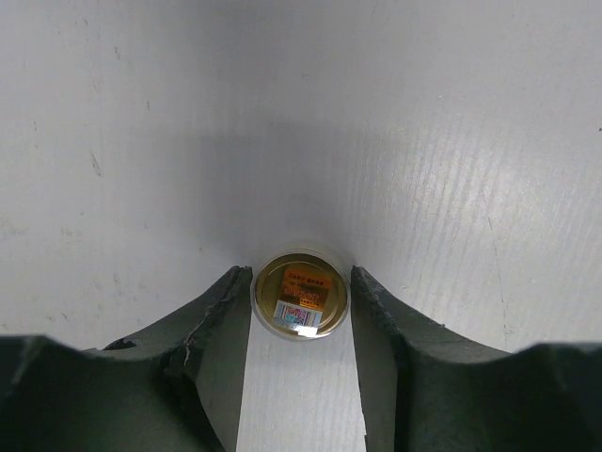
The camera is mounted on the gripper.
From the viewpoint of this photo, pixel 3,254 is 16.7 centimeters away.
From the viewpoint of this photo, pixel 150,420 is 4.6 centimeters away.
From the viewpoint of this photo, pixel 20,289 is 17.1 centimeters away.
